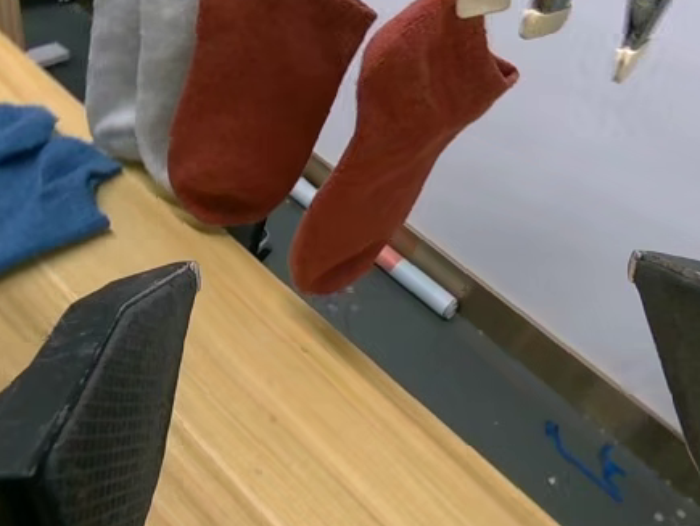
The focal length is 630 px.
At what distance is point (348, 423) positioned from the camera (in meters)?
0.310

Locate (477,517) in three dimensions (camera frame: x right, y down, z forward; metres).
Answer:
(0.057, 0.114, 0.290)

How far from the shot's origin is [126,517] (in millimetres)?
76

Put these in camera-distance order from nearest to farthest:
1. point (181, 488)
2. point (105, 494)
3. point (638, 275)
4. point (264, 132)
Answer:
point (105, 494) < point (638, 275) < point (181, 488) < point (264, 132)

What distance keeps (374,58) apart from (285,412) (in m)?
0.169

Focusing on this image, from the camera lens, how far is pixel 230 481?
276 mm

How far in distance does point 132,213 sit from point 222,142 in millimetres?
72

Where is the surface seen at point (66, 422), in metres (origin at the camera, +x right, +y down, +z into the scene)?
(-0.028, 0.016, 0.064)

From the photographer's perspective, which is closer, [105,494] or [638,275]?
[105,494]

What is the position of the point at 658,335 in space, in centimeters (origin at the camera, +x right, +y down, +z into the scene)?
(4.7, 1.1, 9.6)

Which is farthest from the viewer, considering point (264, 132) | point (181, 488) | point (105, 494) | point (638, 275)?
point (264, 132)

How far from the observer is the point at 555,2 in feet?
0.801

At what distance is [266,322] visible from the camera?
34.2 centimetres

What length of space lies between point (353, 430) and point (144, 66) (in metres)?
0.233

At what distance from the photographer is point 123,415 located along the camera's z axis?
0.074 m

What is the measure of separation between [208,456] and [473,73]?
20.7 cm

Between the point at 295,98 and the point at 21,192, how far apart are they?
0.567 ft

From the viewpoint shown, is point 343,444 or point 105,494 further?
point 343,444

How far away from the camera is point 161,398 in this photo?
0.086m

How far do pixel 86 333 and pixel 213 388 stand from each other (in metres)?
0.240

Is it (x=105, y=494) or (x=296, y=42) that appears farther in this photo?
(x=296, y=42)

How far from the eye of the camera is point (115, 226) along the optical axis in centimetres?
37.1

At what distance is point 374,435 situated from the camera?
0.309 meters
